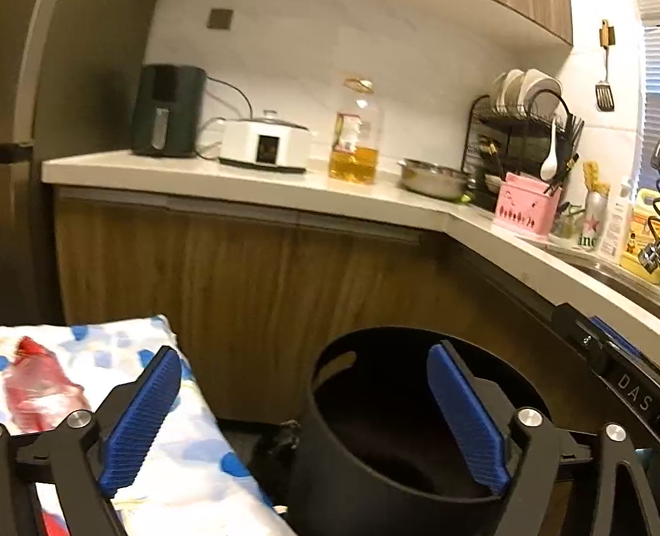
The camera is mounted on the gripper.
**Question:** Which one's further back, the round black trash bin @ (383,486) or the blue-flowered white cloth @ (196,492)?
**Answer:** the blue-flowered white cloth

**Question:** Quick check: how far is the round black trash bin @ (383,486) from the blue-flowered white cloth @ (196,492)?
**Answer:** Roughly 0.140m in a straight line.

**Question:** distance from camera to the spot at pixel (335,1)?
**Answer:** The spot at pixel (335,1) sits about 1.016m away.

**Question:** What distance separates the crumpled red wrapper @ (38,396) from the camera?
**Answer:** Its depth is about 0.180m.

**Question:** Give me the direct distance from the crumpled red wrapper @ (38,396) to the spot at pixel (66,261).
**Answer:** It's about 0.670m.

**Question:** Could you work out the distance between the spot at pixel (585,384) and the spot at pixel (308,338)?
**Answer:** Estimated: 0.635m.

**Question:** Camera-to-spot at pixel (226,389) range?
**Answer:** About 0.870m.

